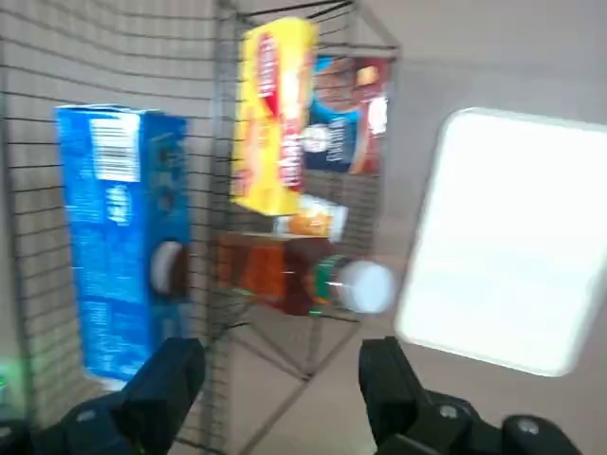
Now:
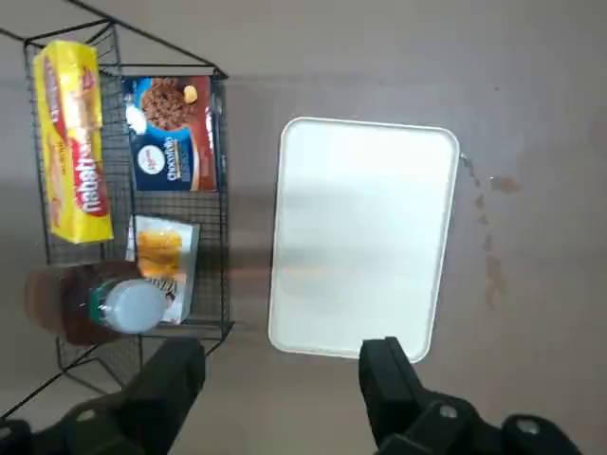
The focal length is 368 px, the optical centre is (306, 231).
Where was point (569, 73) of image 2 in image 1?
out of view
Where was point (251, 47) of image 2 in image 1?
[427, 31]
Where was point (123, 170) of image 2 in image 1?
hidden
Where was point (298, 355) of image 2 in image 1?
[422, 349]
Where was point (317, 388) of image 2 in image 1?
[436, 383]
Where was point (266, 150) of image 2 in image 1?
[426, 138]
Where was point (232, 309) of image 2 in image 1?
hidden
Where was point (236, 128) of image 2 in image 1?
[397, 113]
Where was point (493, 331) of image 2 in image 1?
out of view
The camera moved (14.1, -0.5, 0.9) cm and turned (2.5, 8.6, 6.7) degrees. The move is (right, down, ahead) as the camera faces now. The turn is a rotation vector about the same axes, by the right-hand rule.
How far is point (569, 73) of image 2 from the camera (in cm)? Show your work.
Same point in image 1: out of view, so can't triangulate
Depth by eye: about 52.8 cm
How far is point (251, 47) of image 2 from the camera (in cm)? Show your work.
Same point in image 1: (427, 31)
Lens distortion: small
Without the rotation = (427, 31) rotated by (-2.5, -8.6, -6.7) degrees = (345, 48)
Disparity in x = 345 - 251 = 94 px
Pixels from centre = 345 - 306 = 39 px
Depth = (focal length * move right - pixels from centre * move ahead) / disparity = (368 * 14.1 - 39 * 0.9) / 94 = (5188.8 - 35.1) / 94 = 5153.7 / 94 = 54.8 cm
